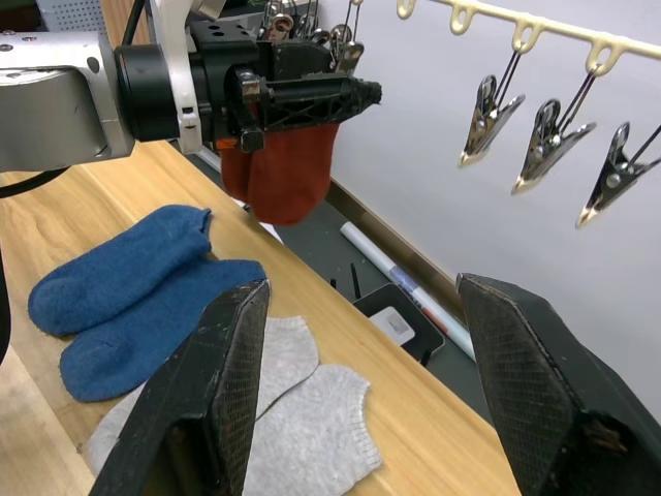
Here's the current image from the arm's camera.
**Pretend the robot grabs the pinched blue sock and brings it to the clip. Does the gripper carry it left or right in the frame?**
right

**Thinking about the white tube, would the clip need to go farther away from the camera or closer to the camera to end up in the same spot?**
farther

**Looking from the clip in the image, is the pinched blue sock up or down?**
down

